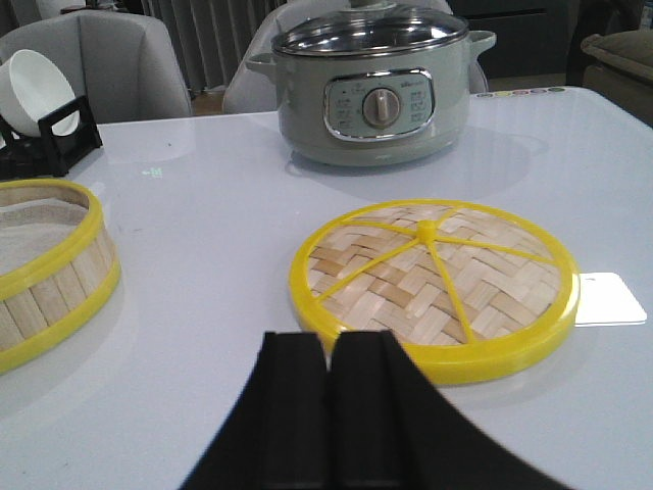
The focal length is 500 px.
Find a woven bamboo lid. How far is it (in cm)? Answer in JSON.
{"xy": [472, 286], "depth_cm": 35.0}
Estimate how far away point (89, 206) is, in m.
0.466
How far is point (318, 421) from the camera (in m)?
0.083
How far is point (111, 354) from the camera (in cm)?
36.9
